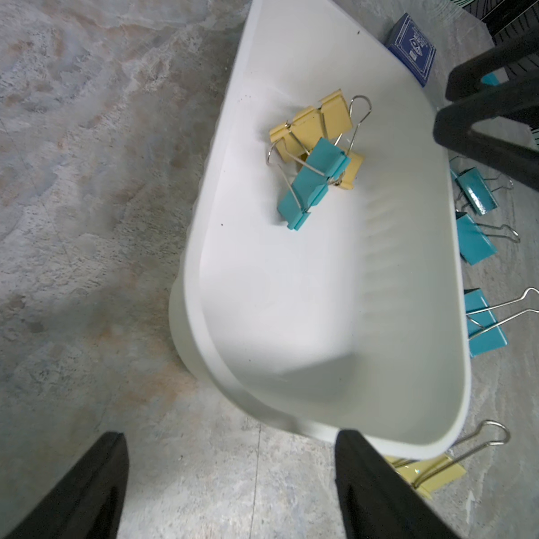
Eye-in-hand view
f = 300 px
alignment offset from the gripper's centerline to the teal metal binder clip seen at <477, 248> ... Right by 25.8 centimeters, then down by 3.1 centimeters
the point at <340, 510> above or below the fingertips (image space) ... Below
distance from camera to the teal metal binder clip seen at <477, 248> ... 31.5 centimeters
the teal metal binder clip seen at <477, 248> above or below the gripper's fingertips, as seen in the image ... Above
